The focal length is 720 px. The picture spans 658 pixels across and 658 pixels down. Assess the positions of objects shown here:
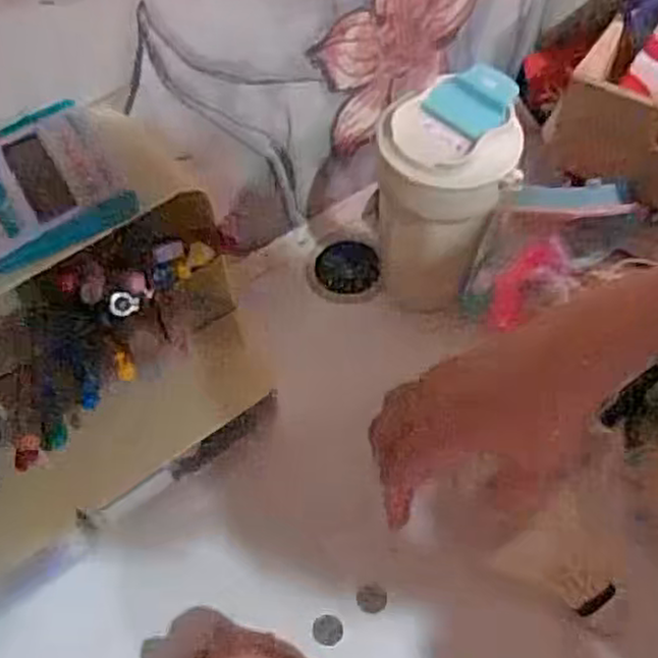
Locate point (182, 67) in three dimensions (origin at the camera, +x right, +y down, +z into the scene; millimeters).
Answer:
(-86, -152, 437)

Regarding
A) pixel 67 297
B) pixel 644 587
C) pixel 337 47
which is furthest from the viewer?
pixel 337 47

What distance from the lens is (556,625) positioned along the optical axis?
1.428ft

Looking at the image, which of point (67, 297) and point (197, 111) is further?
point (197, 111)

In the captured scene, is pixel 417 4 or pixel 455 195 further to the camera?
pixel 417 4

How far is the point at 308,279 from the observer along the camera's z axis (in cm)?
58.0

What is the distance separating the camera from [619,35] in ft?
1.864

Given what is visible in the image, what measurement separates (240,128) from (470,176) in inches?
6.21

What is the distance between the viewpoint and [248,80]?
475 millimetres

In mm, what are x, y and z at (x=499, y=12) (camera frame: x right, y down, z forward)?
(129, -239, 584)

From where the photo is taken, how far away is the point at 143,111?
0.435 meters

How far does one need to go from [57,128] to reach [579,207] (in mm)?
359

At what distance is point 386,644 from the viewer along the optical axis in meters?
0.428

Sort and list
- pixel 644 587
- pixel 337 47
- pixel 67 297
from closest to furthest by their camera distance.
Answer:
pixel 67 297, pixel 644 587, pixel 337 47

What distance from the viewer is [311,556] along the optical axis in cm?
45.7

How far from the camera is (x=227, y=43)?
44.8 centimetres

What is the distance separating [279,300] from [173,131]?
16.1 cm

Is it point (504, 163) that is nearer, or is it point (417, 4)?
point (504, 163)

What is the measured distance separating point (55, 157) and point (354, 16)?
9.47 inches

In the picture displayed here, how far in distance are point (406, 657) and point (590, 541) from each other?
0.142 metres

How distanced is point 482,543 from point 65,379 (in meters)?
0.283

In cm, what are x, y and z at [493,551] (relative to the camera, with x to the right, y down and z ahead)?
(10.8, 14.6, 46.5)

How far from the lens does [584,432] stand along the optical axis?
1.602 ft
